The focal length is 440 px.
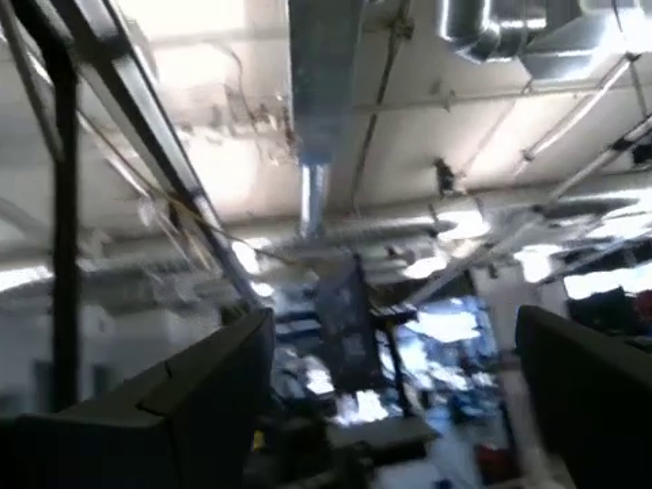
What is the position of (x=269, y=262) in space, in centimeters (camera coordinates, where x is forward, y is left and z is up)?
(451.1, 56.0, -18.6)

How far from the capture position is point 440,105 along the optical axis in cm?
273.3

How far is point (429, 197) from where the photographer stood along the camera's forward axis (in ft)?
12.857

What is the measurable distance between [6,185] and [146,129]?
1.785 meters

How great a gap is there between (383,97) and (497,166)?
147.1cm

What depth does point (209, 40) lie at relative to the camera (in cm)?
207.1

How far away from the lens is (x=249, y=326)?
92 millimetres

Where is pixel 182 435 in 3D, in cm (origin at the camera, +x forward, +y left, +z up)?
(6.3, 2.0, -2.7)

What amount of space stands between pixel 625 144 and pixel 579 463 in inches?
145.75

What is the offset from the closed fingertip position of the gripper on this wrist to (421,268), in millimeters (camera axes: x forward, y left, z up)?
(4516, -1009, -234)

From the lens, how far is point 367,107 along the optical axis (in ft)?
8.823

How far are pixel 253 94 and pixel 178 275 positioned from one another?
2.467 m

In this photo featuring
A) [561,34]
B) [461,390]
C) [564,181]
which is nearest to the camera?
[561,34]

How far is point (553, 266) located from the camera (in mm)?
4497

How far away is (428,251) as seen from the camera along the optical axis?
458.7 cm

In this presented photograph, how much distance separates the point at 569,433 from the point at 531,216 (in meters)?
4.332

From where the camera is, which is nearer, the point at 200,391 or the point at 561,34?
the point at 200,391

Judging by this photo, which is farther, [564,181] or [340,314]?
[564,181]

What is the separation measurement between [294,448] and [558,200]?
3.902 m

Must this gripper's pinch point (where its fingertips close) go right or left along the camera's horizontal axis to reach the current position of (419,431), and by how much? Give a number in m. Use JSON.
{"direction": "right", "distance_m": 0.244}

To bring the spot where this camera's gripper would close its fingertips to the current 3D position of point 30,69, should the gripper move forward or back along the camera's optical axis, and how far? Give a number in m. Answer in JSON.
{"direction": "forward", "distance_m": 0.642}

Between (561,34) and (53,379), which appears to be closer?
(53,379)

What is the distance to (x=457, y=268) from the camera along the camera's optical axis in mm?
4537

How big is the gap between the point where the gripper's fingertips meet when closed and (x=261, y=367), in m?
0.036

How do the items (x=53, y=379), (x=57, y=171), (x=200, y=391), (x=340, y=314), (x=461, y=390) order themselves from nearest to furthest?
(x=200, y=391) < (x=53, y=379) < (x=57, y=171) < (x=340, y=314) < (x=461, y=390)

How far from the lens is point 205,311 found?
4.345m

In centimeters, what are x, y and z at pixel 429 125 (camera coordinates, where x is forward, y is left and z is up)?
(292.8, -70.7, 80.4)
